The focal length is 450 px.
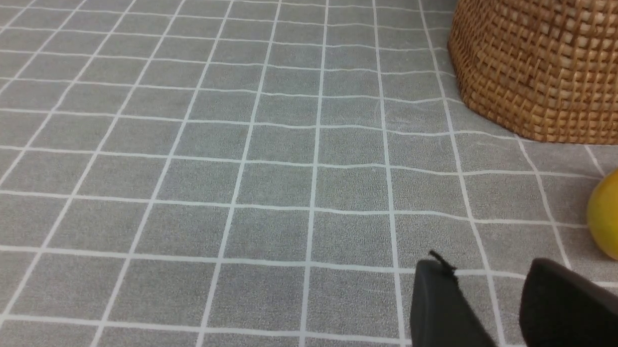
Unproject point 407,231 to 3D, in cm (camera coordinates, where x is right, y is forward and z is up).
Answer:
(5.7, 26.4, -3.4)

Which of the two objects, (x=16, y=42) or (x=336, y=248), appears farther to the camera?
(x=16, y=42)

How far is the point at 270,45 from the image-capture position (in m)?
0.404

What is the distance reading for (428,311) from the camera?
0.087m

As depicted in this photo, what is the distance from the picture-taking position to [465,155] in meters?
0.311

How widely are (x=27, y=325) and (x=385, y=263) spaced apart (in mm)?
182

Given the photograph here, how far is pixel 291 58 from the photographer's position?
1.282ft

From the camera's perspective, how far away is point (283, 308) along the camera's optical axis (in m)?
0.229

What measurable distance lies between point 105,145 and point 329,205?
0.515 ft

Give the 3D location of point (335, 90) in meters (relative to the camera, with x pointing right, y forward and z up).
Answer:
(0.021, 0.360, 0.066)

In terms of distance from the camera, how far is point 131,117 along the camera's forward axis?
0.329 m

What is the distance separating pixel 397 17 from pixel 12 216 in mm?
366

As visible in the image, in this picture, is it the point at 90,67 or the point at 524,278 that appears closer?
the point at 524,278

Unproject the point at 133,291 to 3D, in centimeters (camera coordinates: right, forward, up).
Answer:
(-9.0, 23.3, -6.1)

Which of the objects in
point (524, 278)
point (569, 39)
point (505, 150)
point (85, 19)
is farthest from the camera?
point (85, 19)

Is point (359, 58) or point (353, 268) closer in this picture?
point (353, 268)

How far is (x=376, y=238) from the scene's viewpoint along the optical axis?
26.0 cm

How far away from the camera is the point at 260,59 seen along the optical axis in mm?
388

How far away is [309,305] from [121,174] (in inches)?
5.86

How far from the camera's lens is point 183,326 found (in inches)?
8.68

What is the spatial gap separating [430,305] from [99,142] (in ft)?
0.919

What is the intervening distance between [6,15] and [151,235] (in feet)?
1.045

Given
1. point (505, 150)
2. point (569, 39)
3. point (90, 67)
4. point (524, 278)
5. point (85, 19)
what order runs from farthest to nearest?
point (85, 19), point (90, 67), point (505, 150), point (569, 39), point (524, 278)
